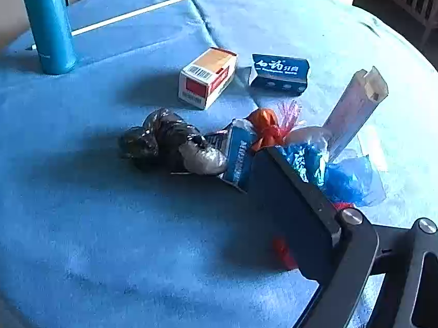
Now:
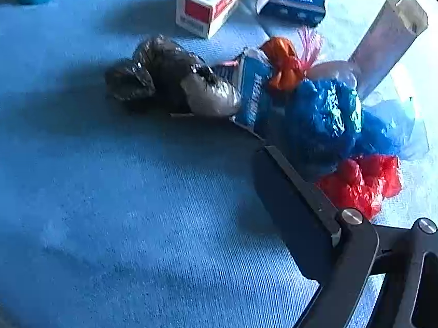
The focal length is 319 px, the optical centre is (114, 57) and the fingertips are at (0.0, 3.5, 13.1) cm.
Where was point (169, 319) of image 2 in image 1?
out of view
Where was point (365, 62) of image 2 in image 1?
[336, 127]
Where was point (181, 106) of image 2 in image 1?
[178, 166]
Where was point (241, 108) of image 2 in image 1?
[227, 168]
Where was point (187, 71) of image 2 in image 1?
[184, 139]
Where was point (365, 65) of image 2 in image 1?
[336, 129]
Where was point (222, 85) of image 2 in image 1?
[210, 150]
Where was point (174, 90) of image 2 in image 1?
[174, 154]
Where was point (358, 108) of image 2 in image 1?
[322, 166]
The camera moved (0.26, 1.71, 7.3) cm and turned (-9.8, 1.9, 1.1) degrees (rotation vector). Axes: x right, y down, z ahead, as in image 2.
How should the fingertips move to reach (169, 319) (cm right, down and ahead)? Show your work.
Same point in image 1: out of view, so can't triangulate
Estimated depth ≈ 15.7 cm
Right of the camera ≈ 3.7 cm
Down from the camera ≈ 17.5 cm
Offset = (right, down, depth) - fingertips = (3.7, 17.5, 15.7) - (0.0, 3.5, 13.1) = (3.7, 14.0, 2.6) cm
Between the fingers? no
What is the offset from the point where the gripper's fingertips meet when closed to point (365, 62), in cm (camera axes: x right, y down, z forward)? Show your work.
Same point in image 1: (336, 127)
Lens distortion: too large to triangulate
Estimated depth ≈ 23.6 cm
Right of the camera ≈ 24.1 cm
Down from the camera ≈ 0.5 cm
Offset = (right, down, depth) - fingertips = (24.1, 0.5, 23.6) - (0.0, 3.5, 13.1) = (24.1, -3.0, 10.5) cm
Between the fingers? no
